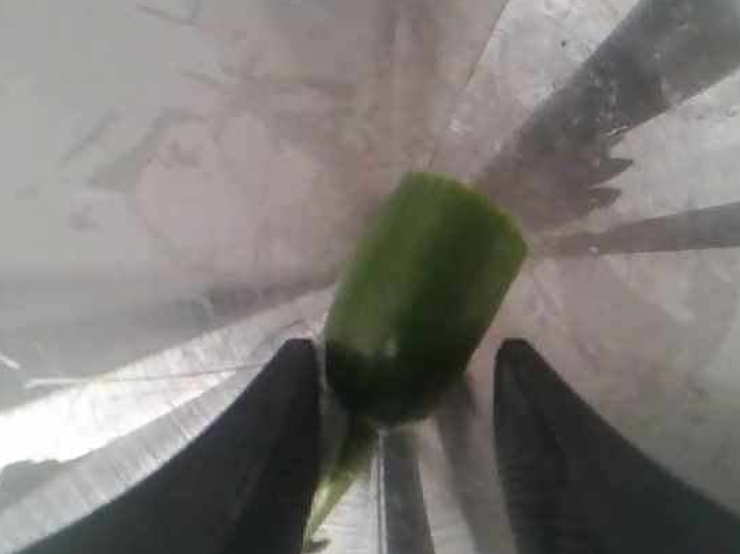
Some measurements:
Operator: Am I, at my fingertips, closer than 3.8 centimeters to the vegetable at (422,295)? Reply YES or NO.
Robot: YES.
